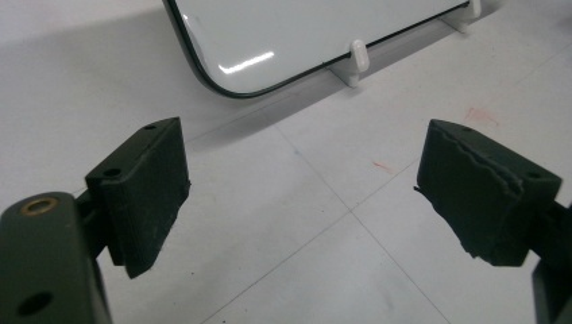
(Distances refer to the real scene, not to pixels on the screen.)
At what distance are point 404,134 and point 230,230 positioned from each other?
0.466ft

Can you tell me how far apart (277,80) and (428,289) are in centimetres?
14.7

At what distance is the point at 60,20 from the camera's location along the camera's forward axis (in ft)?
0.747

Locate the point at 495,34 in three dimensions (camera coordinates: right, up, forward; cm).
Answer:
(23.0, 14.0, 31.8)

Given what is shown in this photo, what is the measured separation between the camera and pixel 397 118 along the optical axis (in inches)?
8.79

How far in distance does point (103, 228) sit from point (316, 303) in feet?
0.352

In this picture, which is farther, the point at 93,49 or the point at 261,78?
the point at 93,49

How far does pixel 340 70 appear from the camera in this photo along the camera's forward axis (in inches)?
9.13

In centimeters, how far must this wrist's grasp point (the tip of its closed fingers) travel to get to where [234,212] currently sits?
7.2

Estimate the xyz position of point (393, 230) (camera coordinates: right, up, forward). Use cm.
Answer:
(6.2, -4.0, 17.1)

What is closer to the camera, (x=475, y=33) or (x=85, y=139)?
(x=85, y=139)

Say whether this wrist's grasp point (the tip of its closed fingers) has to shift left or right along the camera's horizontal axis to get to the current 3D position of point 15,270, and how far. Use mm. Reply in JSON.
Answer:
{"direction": "left", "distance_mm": 51}

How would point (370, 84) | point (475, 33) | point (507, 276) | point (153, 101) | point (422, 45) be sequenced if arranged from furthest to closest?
point (475, 33) > point (422, 45) > point (370, 84) > point (153, 101) > point (507, 276)

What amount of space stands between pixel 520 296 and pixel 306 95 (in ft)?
0.589

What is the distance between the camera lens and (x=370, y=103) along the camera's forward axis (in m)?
0.228

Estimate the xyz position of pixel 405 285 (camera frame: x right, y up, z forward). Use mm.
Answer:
(63, -65, 154)

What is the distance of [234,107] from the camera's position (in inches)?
8.09

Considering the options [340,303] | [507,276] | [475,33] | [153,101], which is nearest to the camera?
[340,303]

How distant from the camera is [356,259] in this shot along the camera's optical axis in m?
0.158

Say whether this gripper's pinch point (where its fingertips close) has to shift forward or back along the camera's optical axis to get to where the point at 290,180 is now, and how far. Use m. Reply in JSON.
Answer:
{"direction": "forward", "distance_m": 0.072}

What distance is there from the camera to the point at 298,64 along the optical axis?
0.191 m

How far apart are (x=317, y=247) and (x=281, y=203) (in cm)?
3.2

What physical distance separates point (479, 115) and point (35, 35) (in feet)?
1.145

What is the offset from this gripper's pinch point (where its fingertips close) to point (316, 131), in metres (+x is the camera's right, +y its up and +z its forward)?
(0.016, 0.017, 0.096)

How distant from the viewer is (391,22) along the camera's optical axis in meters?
0.232

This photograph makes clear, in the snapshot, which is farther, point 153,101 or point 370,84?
point 370,84

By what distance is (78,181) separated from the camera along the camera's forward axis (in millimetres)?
158
